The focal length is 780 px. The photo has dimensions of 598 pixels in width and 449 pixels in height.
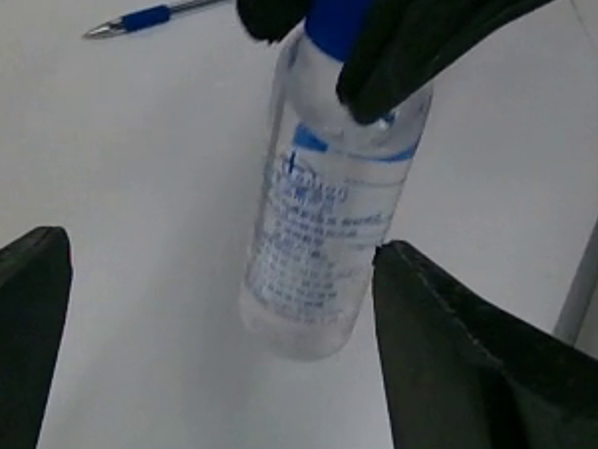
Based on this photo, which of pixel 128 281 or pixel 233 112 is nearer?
pixel 128 281

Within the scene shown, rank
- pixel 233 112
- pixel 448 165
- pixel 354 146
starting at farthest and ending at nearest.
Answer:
pixel 448 165 > pixel 233 112 > pixel 354 146

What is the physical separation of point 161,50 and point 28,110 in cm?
8.7

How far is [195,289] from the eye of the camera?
40.7cm

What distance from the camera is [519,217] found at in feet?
1.599

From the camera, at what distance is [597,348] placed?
47.0cm

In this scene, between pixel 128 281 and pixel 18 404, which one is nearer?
pixel 18 404

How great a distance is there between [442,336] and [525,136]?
1.445 ft

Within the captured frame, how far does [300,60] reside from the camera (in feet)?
0.482

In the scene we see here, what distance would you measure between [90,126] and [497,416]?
0.377m

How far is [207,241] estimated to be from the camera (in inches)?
16.51

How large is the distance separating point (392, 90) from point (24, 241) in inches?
2.77

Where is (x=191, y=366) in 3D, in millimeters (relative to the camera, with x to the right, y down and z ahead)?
(-54, 70, 392)

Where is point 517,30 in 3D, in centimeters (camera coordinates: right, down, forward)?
(15.2, -13.6, 54.7)

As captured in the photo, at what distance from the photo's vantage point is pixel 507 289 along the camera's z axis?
0.466 metres

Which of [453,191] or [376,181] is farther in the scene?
[453,191]

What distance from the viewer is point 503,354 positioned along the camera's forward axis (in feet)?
0.299

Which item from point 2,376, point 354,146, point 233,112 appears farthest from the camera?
point 233,112

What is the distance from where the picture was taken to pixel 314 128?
0.153 metres

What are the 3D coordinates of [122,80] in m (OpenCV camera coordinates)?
(-0.102, -0.083, 0.439)

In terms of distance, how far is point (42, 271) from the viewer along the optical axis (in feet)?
0.430

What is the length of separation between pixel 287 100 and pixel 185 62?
12.44 inches
